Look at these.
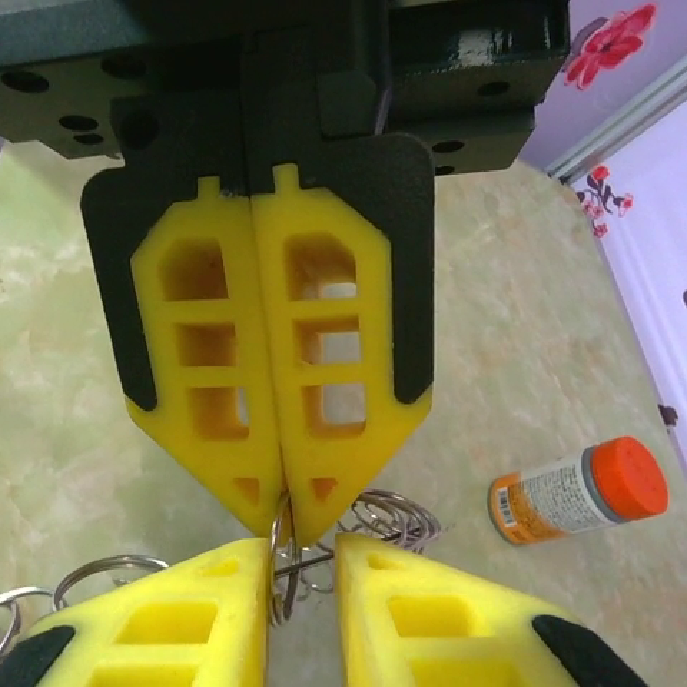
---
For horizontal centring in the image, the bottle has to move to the left.
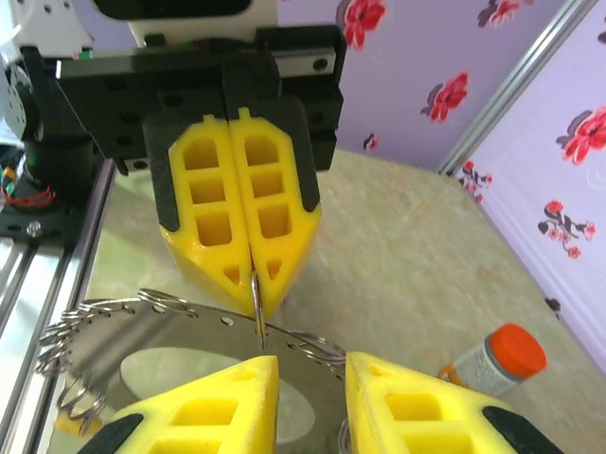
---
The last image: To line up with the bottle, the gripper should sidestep right.
